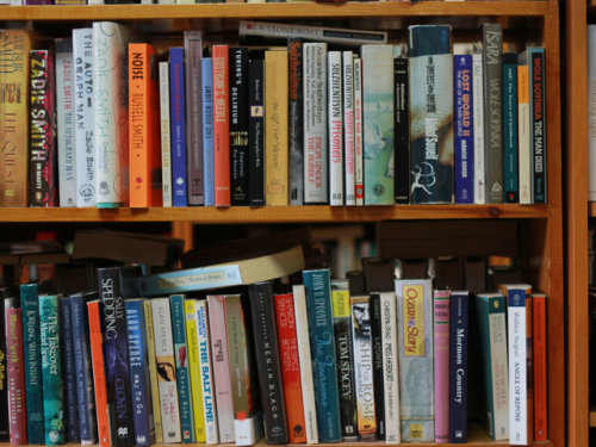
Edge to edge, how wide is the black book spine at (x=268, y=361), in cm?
Somewhere near 2.9 cm.
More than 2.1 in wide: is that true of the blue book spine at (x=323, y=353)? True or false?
False.
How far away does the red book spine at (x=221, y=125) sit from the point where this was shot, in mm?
About 1247 mm.
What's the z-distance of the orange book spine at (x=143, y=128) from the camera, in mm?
Maybe 1246 mm.
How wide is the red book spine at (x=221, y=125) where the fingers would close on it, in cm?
1.9 cm, roughly.
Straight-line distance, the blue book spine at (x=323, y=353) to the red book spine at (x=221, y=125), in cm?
Estimated: 31.6 cm.
